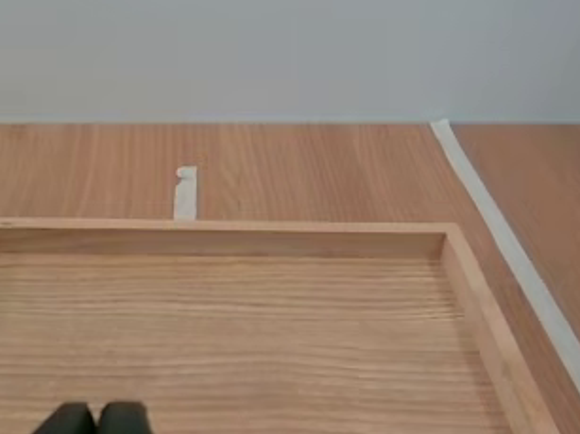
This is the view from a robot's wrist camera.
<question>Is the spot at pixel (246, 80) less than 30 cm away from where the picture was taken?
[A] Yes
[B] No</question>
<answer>[B]</answer>
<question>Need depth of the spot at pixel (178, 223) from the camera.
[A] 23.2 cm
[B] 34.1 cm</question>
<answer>[B]</answer>
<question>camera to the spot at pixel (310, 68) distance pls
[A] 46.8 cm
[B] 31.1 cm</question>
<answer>[A]</answer>
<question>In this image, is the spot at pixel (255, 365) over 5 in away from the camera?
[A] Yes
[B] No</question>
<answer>[A]</answer>
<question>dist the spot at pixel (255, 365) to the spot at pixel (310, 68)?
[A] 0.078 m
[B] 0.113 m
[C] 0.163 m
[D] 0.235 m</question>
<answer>[D]</answer>
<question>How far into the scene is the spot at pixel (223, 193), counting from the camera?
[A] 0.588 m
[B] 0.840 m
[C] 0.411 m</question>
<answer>[C]</answer>
